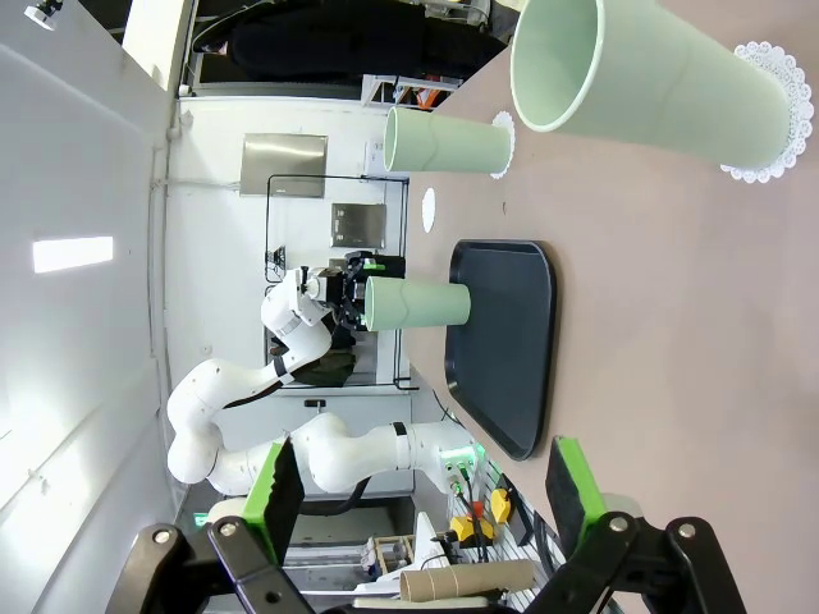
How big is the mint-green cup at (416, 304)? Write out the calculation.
Actual size ≈ 16.5 cm
Opposite edges: (365, 304), (470, 304)
Apparent size = 470 − 365 = 105 px
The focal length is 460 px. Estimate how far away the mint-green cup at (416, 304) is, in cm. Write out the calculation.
Depth = focal length × actual size / apparent size = 460 × 16.5 / 105 = 72.3 cm
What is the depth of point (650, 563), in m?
0.086
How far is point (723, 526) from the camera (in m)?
0.246
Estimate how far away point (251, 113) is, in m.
3.861
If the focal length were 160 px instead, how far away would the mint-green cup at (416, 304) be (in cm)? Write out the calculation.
Depth = focal length × actual size / apparent size = 160 × 16.5 / 105 = 25.1 cm
